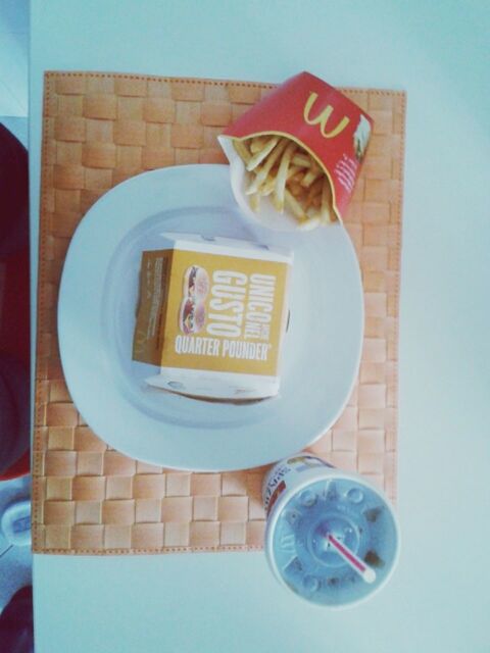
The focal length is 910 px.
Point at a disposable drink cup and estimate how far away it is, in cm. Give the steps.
Pixel: (328, 532)
Edges: (281, 462), (371, 595)
Span in pixels = √((371 - 281)² + (595 - 462)²) = 161 px
True span ≈ 12.2 cm
Distance from the camera = focal length · true span / span in pixels = 910 · 12.2 / 161 = 69.0 cm
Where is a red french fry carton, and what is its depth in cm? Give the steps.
Pixel: (312, 134)
Edges: (243, 209), (345, 97)
Span in pixels = √((345 - 243)² + (209 - 97)²) = 151 px
True span ≈ 11.6 cm
Distance from the camera = focal length · true span / span in pixels = 910 · 11.6 / 151 = 69.9 cm
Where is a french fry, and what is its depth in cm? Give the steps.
Pixel: (283, 177)
Edges: (277, 209), (290, 143)
Span in pixels = √((290 - 277)² + (209 - 143)²) = 67 px
True span ≈ 5.2 cm
Distance from the camera = focal length · true span / span in pixels = 910 · 5.2 / 67 = 70.6 cm
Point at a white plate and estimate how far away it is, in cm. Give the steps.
Pixel: (113, 329)
Edges: (68, 253), (342, 408)
Span in pixels = √((342 - 68)² + (408 - 253)²) = 315 px
True span ≈ 26.0 cm
Distance from the camera = focal length · true span / span in pixels = 910 · 26.0 / 315 = 75.1 cm
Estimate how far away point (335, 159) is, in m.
0.684
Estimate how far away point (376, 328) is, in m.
0.788
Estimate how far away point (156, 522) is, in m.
0.780
